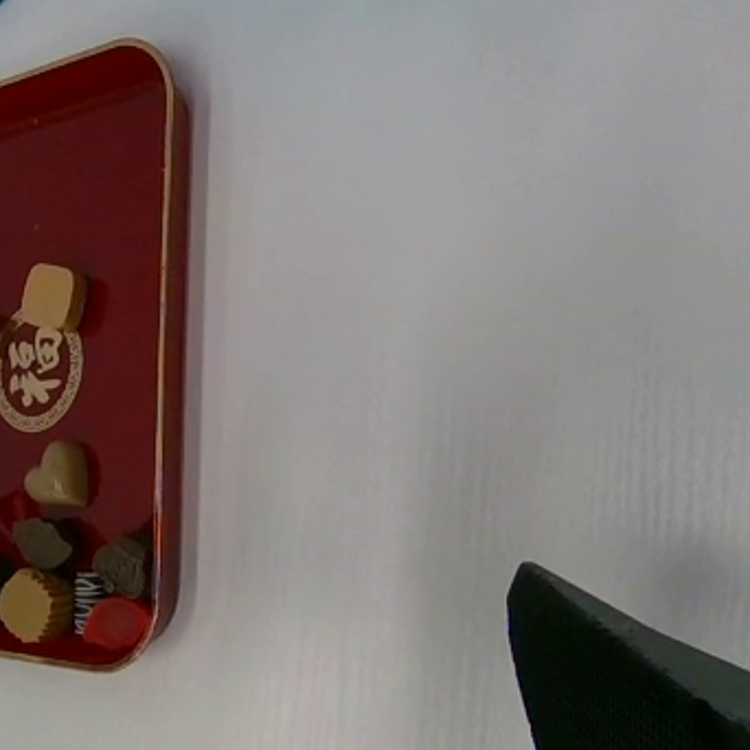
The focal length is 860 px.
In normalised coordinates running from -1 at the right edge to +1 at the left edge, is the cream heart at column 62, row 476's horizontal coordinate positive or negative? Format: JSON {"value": "positive"}
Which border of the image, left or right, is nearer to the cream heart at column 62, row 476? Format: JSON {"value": "left"}
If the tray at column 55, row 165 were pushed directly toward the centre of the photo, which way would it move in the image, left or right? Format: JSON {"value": "right"}
